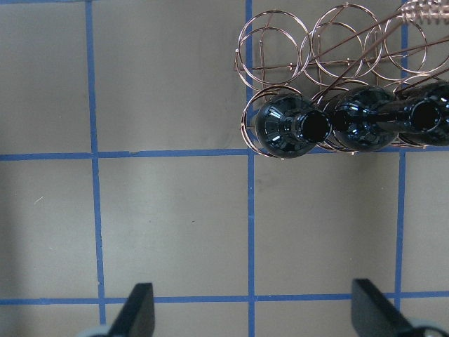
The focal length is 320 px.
Robot, how far forward along the gripper's pointing direction is the bottle at pixel (x=368, y=119) from your fingertips? Report lengths in centimeters. Tell me briefly.
16.7 centimetres forward.
Along the tool's up/down axis, how far is the bottle at pixel (x=368, y=119) from the gripper's pointing line? Report lengths in centimeters. Tell me briefly.
9.1 centimetres up in the tool frame.
Would the gripper have to move left or right to meet the bottle at pixel (x=368, y=119)? Tell me briefly.
Hmm, right.
